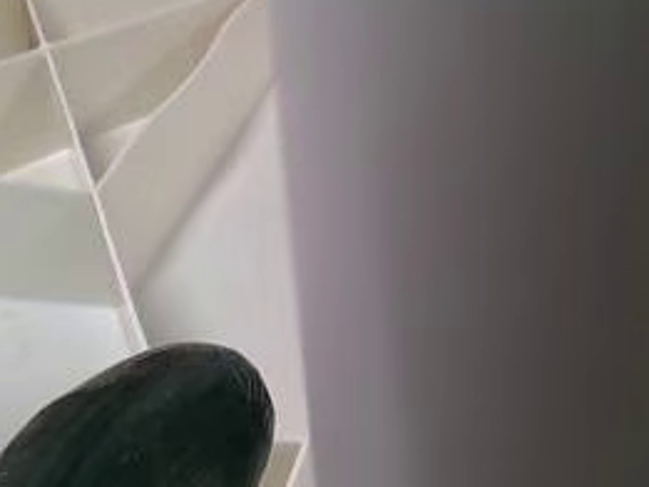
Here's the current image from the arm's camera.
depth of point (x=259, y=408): 10 centimetres.
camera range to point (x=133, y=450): 8 centimetres.
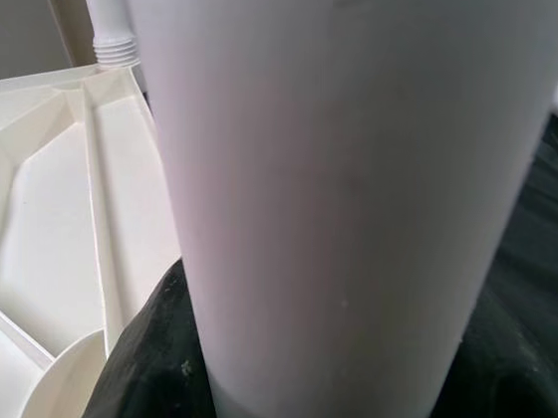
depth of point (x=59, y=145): 30 centimetres.
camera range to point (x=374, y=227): 5 centimetres.
